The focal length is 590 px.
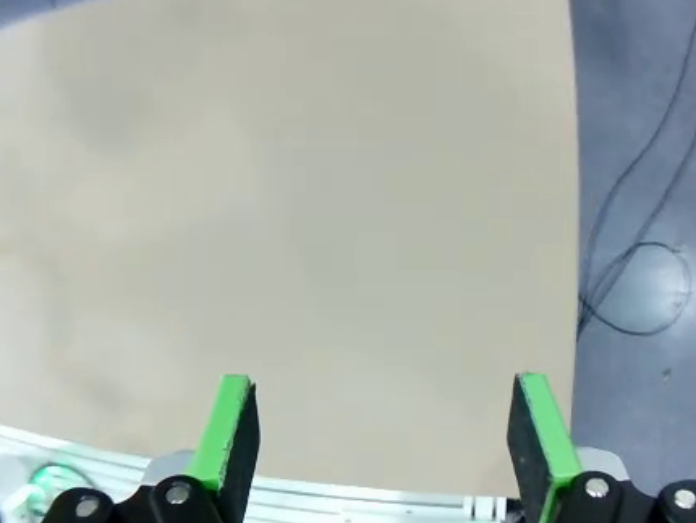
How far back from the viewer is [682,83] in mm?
1262

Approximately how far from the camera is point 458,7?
538 mm

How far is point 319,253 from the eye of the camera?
62.0 cm

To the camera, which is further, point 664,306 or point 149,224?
point 664,306

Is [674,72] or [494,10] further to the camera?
[674,72]

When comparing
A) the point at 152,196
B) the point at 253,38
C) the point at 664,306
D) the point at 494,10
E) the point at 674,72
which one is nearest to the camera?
the point at 494,10

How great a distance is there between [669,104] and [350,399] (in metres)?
1.17

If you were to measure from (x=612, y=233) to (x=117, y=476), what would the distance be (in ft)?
4.11

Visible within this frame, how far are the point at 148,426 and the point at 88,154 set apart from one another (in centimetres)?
36.0

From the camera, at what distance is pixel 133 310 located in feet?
2.29

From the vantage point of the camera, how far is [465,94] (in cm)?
55.3

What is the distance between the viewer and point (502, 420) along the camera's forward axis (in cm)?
59.8

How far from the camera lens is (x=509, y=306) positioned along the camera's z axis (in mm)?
576

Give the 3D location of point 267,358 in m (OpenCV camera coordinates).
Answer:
(-0.091, 0.111, 0.658)

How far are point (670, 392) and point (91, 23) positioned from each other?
155.9 cm

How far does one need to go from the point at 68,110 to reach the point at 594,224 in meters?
1.22

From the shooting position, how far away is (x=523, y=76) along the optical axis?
534mm

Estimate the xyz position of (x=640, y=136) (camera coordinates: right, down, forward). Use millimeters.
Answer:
(731, -312, 1319)

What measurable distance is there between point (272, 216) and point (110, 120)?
0.24 m

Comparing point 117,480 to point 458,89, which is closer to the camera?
point 458,89

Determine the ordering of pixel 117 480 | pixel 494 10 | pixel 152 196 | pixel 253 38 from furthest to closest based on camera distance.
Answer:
pixel 117 480 > pixel 152 196 > pixel 253 38 > pixel 494 10

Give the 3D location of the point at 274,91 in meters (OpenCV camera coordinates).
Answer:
(-0.079, -0.180, 0.602)

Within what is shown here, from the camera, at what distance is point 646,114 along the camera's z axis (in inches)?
51.33
